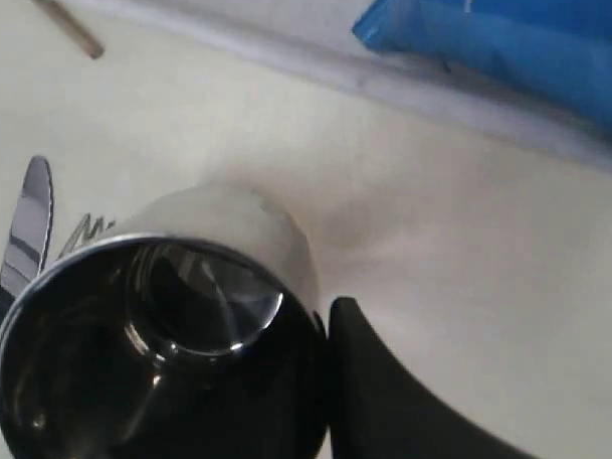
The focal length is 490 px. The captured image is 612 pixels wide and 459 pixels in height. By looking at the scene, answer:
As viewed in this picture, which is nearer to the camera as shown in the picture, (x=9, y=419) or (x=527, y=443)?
(x=9, y=419)

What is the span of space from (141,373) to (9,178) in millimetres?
110

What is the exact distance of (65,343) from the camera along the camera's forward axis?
0.131 m

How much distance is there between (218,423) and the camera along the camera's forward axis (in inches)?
2.57

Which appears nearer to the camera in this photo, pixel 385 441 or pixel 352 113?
pixel 385 441

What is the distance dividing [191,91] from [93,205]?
6.2 centimetres

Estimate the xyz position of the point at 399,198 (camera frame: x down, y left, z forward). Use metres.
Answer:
(-0.011, -0.032, 0.171)

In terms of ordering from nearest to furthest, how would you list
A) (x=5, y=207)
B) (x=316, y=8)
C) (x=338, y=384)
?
1. (x=338, y=384)
2. (x=316, y=8)
3. (x=5, y=207)

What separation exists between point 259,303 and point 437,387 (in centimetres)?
7.6

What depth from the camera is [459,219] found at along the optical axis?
16.9 cm

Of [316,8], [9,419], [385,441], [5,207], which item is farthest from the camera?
[5,207]

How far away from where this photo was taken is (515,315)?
174mm

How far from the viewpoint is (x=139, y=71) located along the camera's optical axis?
0.179m

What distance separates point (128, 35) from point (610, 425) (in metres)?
0.218

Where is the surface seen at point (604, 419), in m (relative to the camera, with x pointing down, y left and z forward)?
(0.066, -0.104, 0.177)

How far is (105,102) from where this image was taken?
0.604 feet

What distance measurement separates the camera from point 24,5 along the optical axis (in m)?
0.180

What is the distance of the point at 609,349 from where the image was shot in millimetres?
170

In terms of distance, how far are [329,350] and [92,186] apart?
0.453ft

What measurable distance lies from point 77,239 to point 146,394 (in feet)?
0.285

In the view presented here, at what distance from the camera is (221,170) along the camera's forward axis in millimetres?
182

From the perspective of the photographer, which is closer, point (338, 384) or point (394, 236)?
point (338, 384)

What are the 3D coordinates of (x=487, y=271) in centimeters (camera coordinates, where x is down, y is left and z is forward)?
(1.4, -6.2, 17.1)
